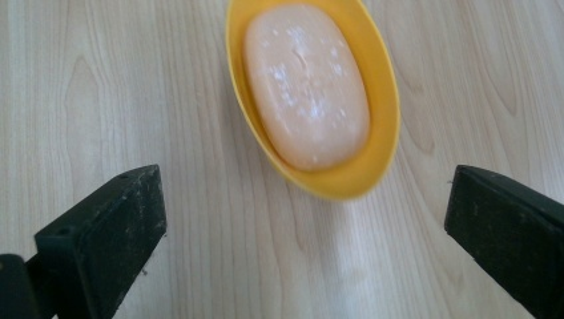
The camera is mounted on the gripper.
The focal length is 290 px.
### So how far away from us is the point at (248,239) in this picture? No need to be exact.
0.18 meters

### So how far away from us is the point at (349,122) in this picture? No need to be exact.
0.14 meters

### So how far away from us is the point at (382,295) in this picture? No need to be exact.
0.18 meters

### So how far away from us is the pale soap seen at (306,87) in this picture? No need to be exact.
0.14 meters

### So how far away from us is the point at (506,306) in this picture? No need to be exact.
0.18 meters

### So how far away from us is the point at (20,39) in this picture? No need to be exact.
0.20 meters

